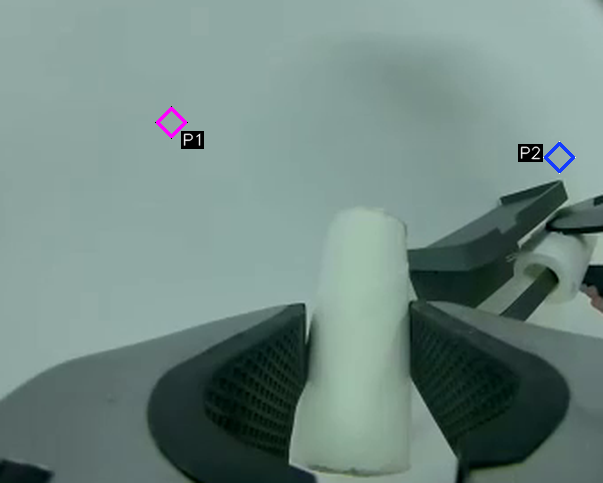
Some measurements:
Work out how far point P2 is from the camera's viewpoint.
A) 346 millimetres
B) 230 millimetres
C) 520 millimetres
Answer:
A
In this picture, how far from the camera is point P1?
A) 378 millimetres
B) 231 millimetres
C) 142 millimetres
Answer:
B
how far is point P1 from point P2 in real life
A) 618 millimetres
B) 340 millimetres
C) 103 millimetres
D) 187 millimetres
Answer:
A
